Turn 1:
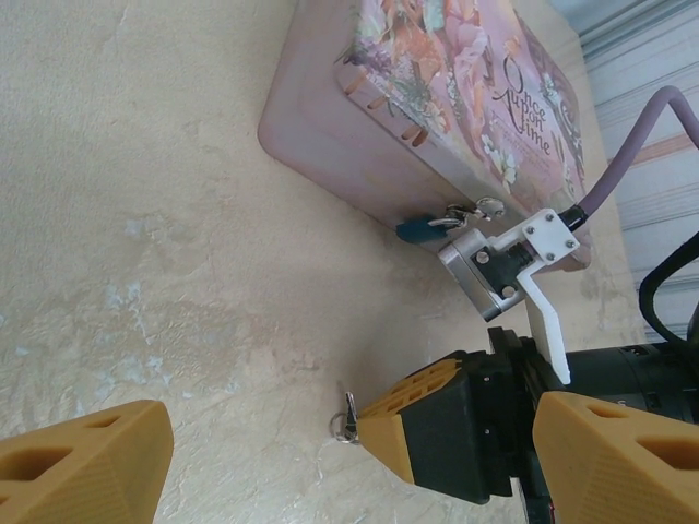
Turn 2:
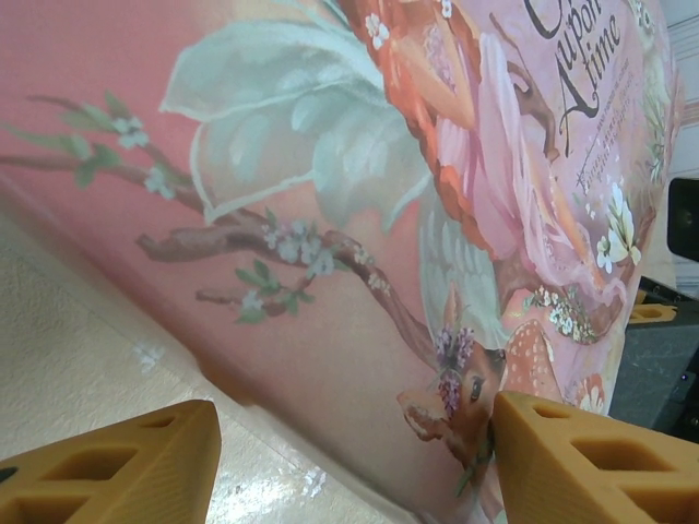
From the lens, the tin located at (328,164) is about 2.6 inches away.
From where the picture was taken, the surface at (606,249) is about 5.3 inches away.
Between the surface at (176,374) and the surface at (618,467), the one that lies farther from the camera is the surface at (176,374).
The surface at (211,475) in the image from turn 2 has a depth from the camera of 3.6 inches.
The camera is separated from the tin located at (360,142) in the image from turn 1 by 8.6 inches.
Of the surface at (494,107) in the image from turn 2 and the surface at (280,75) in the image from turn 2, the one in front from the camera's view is the surface at (280,75) in the image from turn 2.
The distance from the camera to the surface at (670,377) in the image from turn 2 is 7.1 inches.
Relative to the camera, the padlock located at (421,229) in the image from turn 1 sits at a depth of 10.9 inches.
